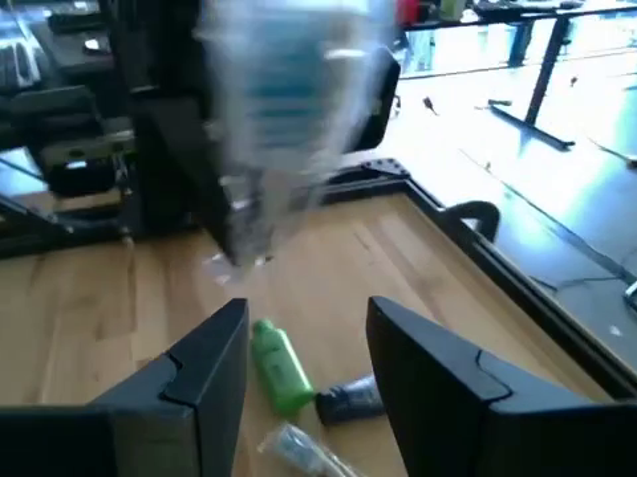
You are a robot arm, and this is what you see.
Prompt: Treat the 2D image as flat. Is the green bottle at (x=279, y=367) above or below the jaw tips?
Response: The green bottle at (x=279, y=367) appears below the jaw tips in the 2D image.

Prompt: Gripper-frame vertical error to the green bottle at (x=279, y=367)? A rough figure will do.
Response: Just 19 cm down.

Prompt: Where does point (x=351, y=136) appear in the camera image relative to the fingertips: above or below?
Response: Point (x=351, y=136) appears above the fingertips in the camera image.

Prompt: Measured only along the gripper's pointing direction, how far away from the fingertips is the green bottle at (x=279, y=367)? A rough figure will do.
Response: 22 cm from the fingertips.

